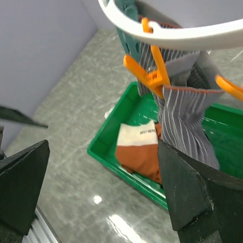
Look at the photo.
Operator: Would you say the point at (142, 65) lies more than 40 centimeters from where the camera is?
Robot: No
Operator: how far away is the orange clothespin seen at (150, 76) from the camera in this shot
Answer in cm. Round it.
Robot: About 16 centimeters from the camera.
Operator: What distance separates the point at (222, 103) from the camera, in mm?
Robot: Roughly 501 millimeters from the viewpoint.
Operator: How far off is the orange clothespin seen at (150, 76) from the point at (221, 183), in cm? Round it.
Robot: roughly 11 centimeters
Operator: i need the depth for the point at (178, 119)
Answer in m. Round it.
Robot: The depth is 0.18 meters.
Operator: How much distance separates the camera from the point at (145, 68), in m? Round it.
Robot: Estimated at 0.17 meters.
